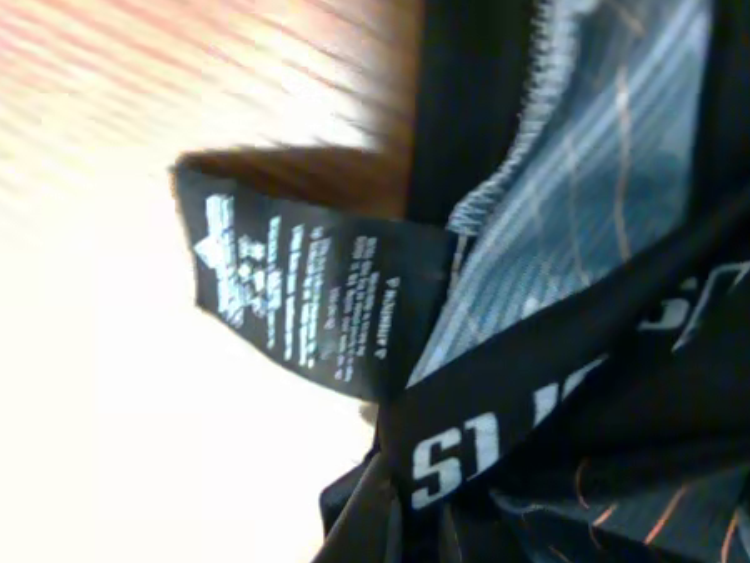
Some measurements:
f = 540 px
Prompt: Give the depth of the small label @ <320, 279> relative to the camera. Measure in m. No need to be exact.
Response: ~0.10 m.

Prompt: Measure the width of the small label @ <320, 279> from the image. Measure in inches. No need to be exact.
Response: ~2 in.

